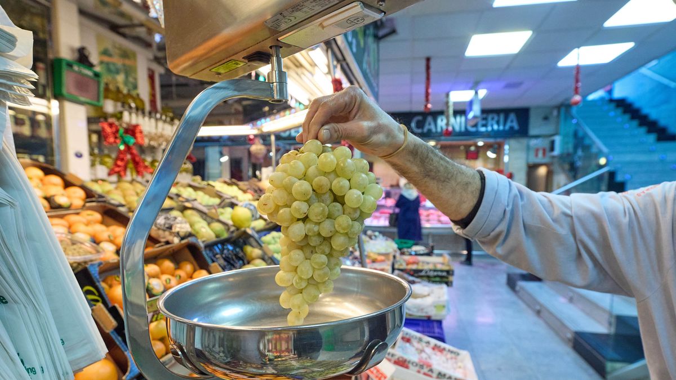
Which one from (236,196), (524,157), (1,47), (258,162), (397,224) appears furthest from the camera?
(524,157)

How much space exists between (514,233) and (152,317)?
142cm

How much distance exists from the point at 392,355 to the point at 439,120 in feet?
28.4

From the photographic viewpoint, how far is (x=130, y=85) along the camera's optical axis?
4.27 meters

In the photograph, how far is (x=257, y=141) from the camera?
14.3 ft

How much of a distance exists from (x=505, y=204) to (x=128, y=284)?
3.91 ft

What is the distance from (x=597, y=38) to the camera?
4945 millimetres

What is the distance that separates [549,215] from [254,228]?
210cm

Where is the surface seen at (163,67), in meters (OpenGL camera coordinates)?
(-2.49, 1.75, -4.91)

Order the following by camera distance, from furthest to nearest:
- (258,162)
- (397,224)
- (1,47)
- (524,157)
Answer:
(524,157), (397,224), (258,162), (1,47)

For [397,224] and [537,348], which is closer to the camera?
[537,348]

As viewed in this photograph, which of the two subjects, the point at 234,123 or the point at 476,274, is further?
the point at 476,274

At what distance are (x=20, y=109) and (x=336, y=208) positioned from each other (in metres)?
3.63

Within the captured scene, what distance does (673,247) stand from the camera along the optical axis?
1.17 m

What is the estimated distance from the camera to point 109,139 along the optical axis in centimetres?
355

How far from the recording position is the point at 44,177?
210cm

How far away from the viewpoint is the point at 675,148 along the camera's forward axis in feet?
25.3

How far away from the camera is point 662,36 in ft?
16.2

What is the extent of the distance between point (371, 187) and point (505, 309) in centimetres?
483

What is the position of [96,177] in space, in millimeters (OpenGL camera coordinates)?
(-2568, 138, -3668)

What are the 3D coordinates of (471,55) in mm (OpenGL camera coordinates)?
(2115, 2137, -5473)

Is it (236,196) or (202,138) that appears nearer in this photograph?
(236,196)

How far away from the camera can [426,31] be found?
4590 millimetres
